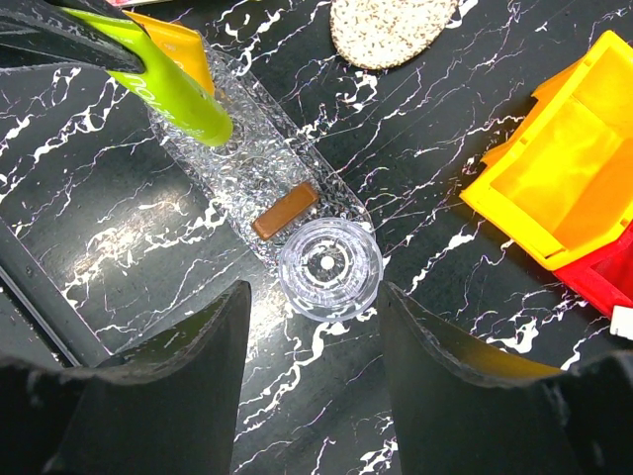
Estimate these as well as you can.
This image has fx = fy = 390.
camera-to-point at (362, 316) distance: 40.3 centimetres
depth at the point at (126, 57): 15.6 centimetres
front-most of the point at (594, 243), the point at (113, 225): the point at (594, 243)
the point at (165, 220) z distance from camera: 39.7 centimetres
